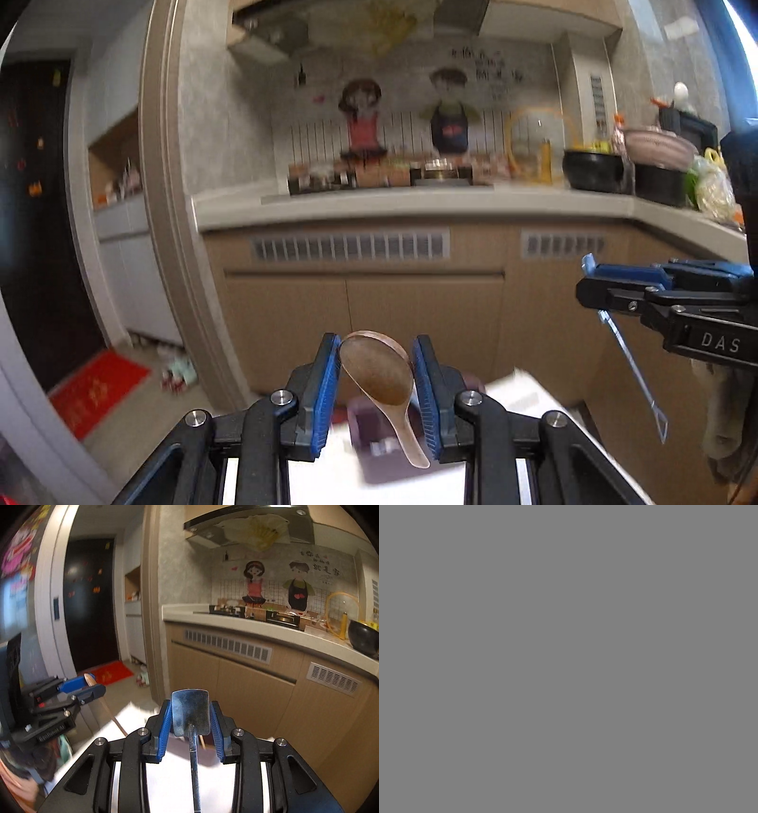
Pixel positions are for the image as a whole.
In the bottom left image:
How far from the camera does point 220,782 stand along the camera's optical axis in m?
0.296

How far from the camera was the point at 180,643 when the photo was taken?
1.046m

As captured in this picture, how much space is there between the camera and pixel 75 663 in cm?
184.4

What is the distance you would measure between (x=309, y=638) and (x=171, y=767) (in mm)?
664

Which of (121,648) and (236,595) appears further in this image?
(121,648)

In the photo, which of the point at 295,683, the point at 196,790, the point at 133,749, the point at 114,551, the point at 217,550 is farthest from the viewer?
the point at 114,551

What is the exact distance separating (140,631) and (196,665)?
3.793 feet

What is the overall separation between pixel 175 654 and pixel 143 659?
105.0 centimetres

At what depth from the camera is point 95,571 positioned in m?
1.569

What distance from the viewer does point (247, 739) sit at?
71mm

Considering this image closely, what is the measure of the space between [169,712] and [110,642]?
2.494 meters

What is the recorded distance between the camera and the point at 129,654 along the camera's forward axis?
2345 millimetres

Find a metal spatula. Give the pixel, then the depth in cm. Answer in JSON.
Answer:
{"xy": [190, 712], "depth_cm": 11.6}

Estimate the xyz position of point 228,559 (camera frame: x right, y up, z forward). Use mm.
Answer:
(366, 1006, 1087)

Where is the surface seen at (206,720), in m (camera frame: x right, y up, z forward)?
(0.014, -0.046, 0.117)

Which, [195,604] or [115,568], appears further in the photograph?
[115,568]

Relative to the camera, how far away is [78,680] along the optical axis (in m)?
0.157

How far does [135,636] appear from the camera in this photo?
196.5 cm
